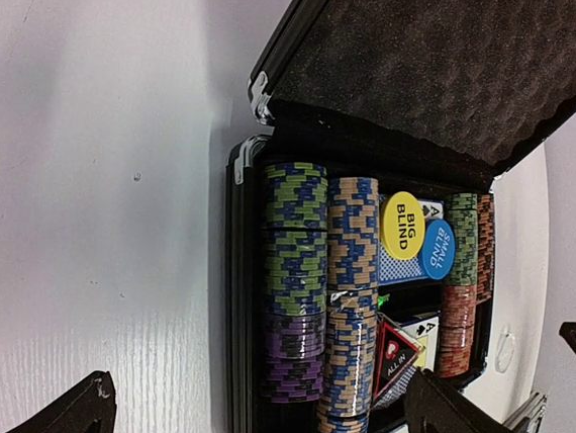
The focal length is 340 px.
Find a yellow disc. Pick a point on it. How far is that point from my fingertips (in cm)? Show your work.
Where the fingertips would meet: pixel (261, 396), depth: about 9.3 cm
Yellow disc: pixel (403, 219), depth: about 23.6 cm
Forward = object depth - fingertip depth = 23.6 - 9.3 = 14.3 cm
Right of the fingertips: about 10.3 cm
Down from the fingertips: about -5.3 cm
Straight-line distance = sqrt(forward^2 + right^2 + down^2) = sqrt(14.3^2 + 10.3^2 + (-5.3)^2) = 18.4 cm
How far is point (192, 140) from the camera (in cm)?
19.8
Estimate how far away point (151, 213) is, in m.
0.18
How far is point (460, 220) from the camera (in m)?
0.27
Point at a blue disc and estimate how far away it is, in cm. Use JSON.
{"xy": [437, 254], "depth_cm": 25.5}
